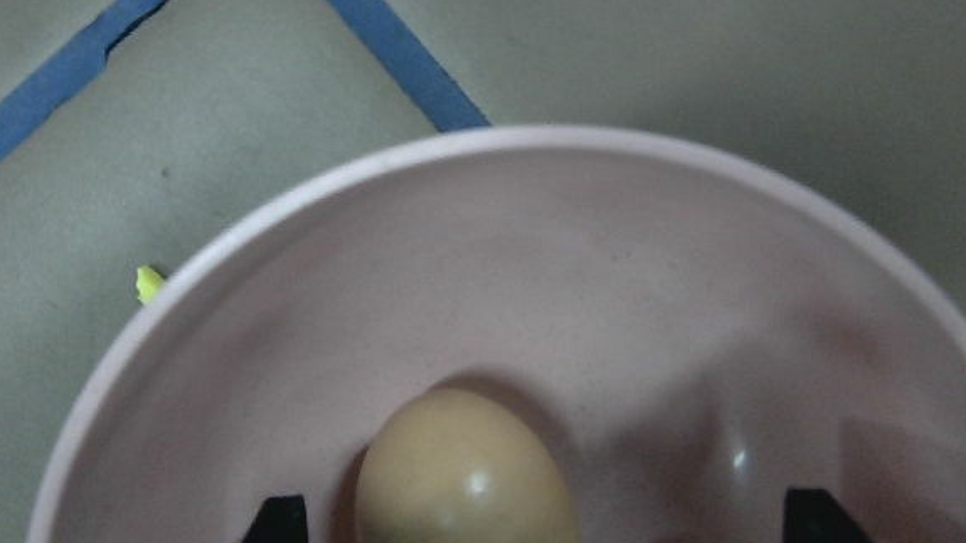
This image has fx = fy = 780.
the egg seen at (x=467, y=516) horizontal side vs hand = left
